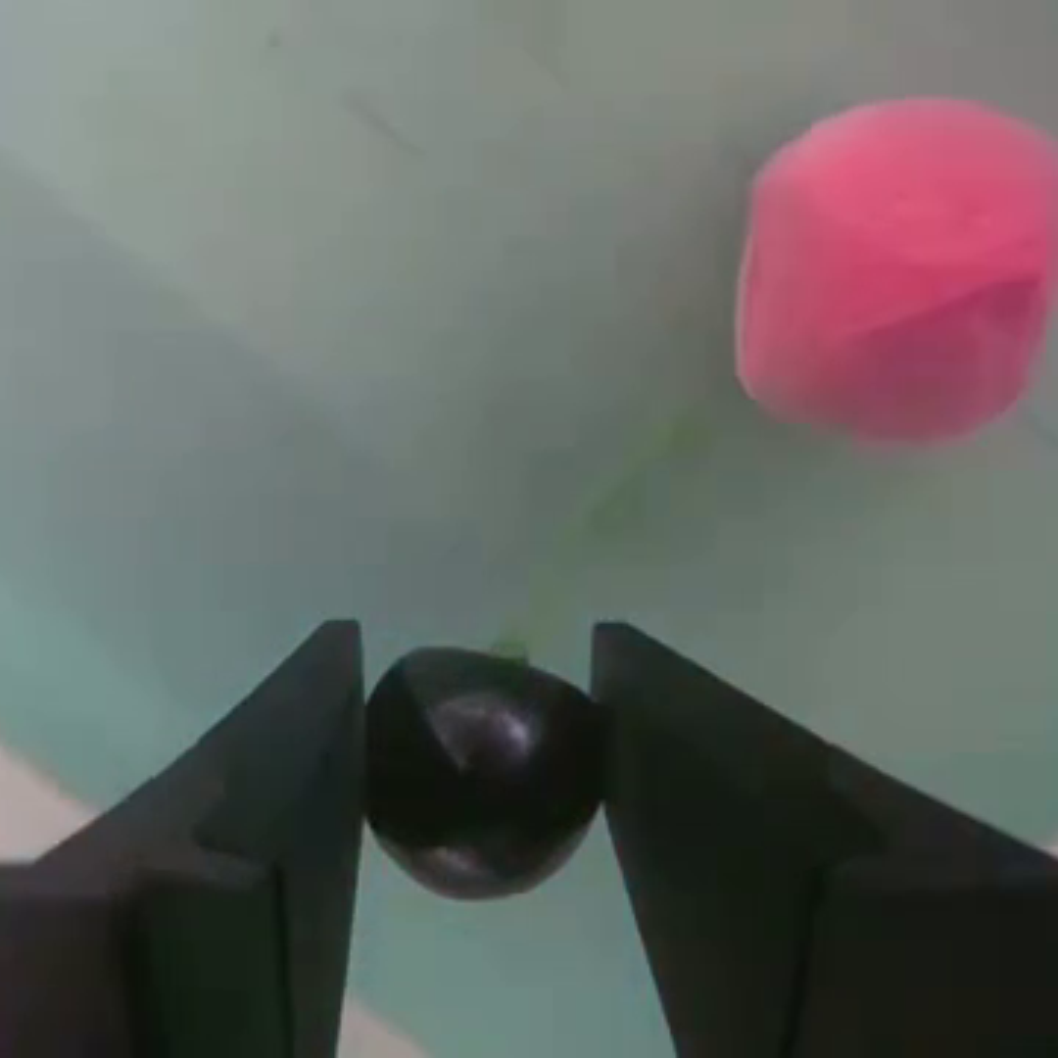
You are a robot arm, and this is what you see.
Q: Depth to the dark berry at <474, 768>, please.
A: around 92 millimeters
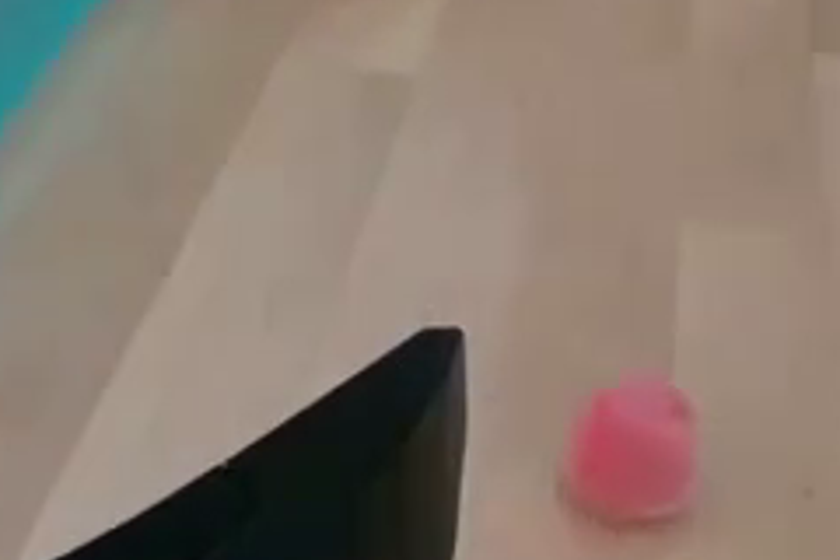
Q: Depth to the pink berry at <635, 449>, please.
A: around 261 millimeters
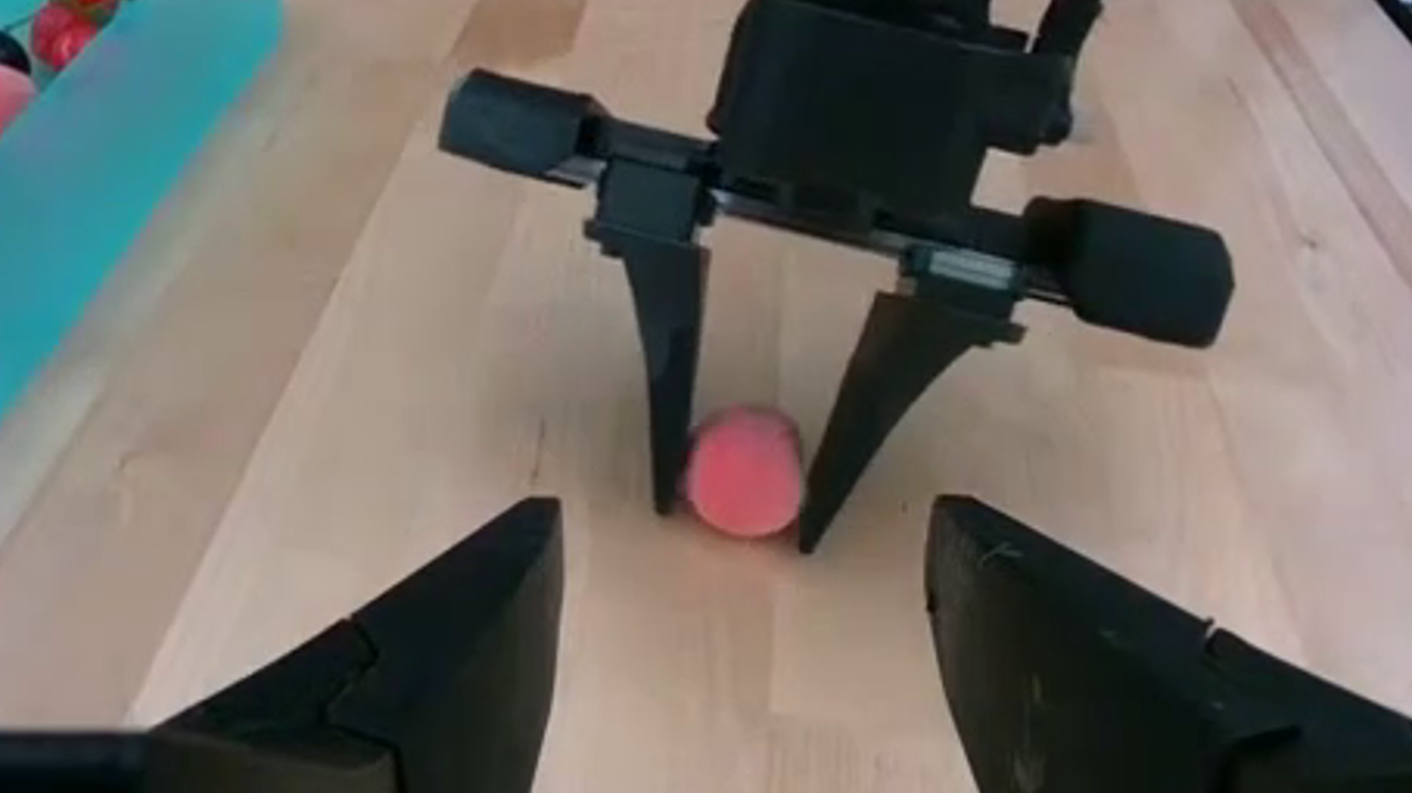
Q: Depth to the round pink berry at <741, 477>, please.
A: around 256 millimeters
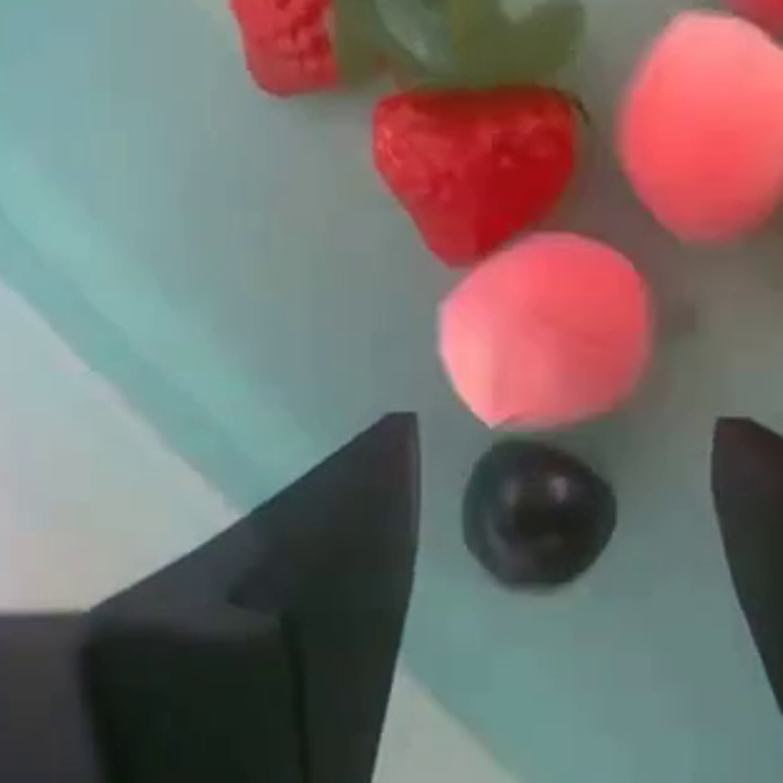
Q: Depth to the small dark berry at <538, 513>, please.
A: around 136 millimeters
